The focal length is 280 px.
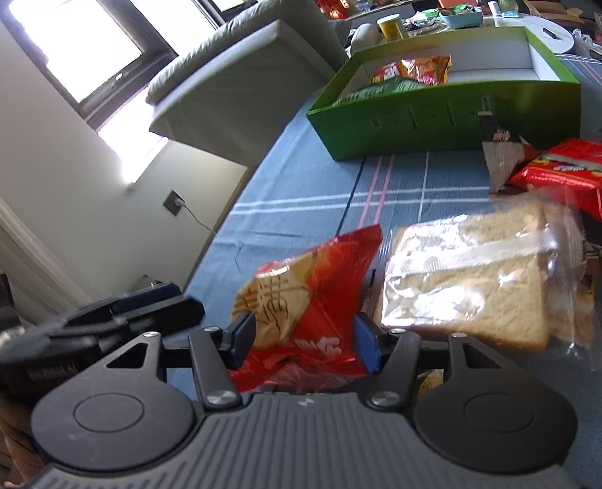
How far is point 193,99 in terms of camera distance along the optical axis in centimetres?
58.1

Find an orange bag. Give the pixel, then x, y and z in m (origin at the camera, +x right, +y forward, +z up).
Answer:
(418,70), at (0.139, 0.266, 0.219)

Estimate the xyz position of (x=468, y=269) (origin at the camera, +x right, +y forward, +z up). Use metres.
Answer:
(0.082, 0.121, -0.009)

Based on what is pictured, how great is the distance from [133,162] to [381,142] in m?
1.078

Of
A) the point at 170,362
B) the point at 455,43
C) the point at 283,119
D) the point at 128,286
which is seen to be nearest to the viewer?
the point at 170,362

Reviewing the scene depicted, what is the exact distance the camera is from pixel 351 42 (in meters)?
0.694

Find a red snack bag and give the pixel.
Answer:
(312, 301)

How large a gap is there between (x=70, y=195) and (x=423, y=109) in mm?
1040

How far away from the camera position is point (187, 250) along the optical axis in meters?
1.115

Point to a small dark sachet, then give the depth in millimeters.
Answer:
(500, 158), 159 millimeters

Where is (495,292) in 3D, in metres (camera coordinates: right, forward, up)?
(0.087, 0.104, -0.019)

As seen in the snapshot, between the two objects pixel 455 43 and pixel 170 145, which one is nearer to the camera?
pixel 455 43

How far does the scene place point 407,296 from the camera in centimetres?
14.1

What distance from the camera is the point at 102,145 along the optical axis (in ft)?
2.615

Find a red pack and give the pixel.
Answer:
(564, 169)

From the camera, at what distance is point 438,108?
0.634 ft

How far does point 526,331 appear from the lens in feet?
0.277

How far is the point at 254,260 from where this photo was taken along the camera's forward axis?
0.277m

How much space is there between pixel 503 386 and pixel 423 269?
0.098 meters

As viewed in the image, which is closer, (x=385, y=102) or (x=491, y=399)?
(x=491, y=399)

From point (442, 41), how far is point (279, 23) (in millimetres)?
327
